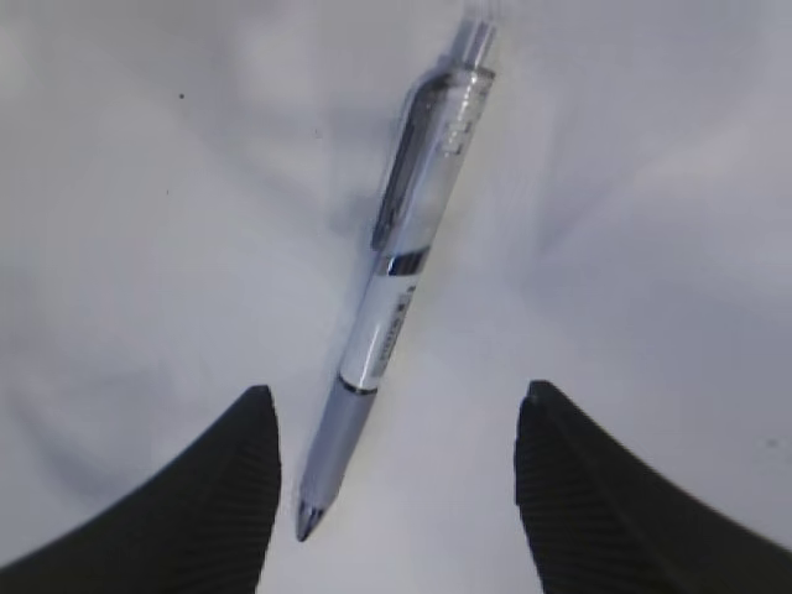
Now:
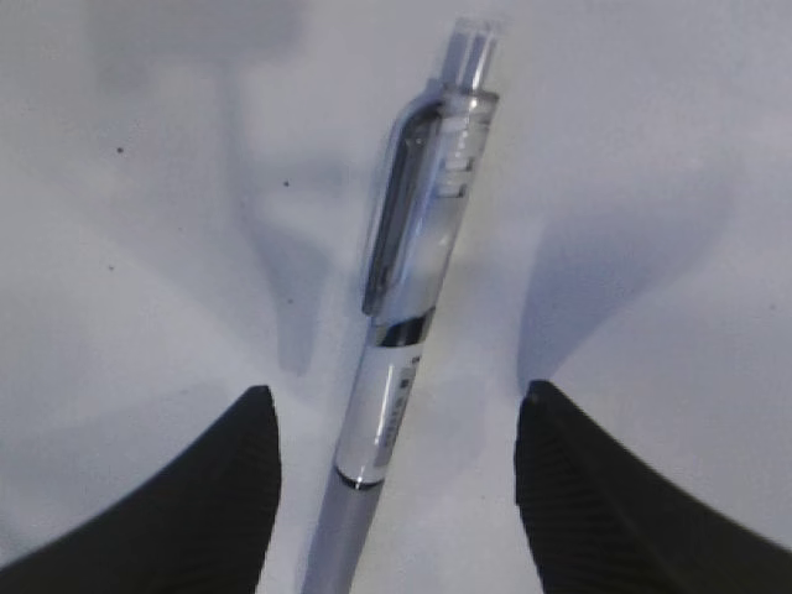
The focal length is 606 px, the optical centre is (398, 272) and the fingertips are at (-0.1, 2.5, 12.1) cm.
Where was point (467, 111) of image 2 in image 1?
[469, 84]
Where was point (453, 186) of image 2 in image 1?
[453, 144]
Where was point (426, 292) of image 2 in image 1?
[424, 231]
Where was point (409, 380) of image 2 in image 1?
[405, 305]
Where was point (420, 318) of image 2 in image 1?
[418, 254]
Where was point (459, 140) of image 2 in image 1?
[461, 107]
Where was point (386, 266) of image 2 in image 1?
[394, 208]
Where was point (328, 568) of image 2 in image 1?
[326, 461]
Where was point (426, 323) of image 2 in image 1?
[422, 259]
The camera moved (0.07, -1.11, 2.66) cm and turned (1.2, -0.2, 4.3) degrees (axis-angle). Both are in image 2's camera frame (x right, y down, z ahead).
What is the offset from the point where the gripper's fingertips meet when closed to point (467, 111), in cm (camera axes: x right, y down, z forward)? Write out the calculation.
Same point in image 1: (469, 84)
Lens distortion: small
Corrected for the turn = (469, 84) rotated by (-1.2, 0.2, -4.3) degrees = (457, 93)
Disparity in y = 93 − 111 = -18 px
Pixels from centre = 93 − 272 = -179 px
Depth = (focal length × move down − pixels from centre × move ahead) ÷ disparity = (606 × (-1.11) − (-179) × 2.66) ÷ (-18) = (-672.66 − (-476.14)) ÷ (-18) = -196.52 ÷ (-18) = 10.9 cm
Right of the camera = (x − centre x) × depth ÷ focal length = (467 − 398) × 10.9 ÷ 606 = 1.2 cm
Down from the camera = (y − centre y) × depth ÷ focal length = (111 − 272) × 10.9 ÷ 606 = -2.9 cm
From the fingertips = (right, down, depth) − fingertips = (1.2, -2.9, 10.9) − (-0.1, 2.5, 12.1) = (1.3, -5.4, -1.2) cm
Would the fingertips close on that exact spot? no
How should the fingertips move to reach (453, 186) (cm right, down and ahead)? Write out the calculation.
Same point in image 1: (453, 144)
Lens distortion: small
Corrected for the turn = (453, 144) rotated by (-1.2, 0.2, -4.3) degrees = (446, 153)
Disparity in y = 153 − 186 = -33 px
Pixels from centre = 153 − 272 = -119 px
Depth = (focal length × move down − pixels from centre × move ahead) ÷ disparity = (606 × (-1.11) − (-119) × 2.66) ÷ (-33) = (-672.66 − (-316.54)) ÷ (-33) = -356.12 ÷ (-33) = 10.8 cm
Right of the camera = (x − centre x) × depth ÷ focal length = (453 − 398) × 10.8 ÷ 606 = 1.0 cm
Down from the camera = (y − centre y) × depth ÷ focal length = (186 − 272) × 10.8 ÷ 606 = -1.5 cm
From the fingertips = (right, down, depth) − fingertips = (1.0, -1.5, 10.8) − (-0.1, 2.5, 12.1) = (1.1, -4.0, -1.3) cm
Would the fingertips close on that exact spot? no
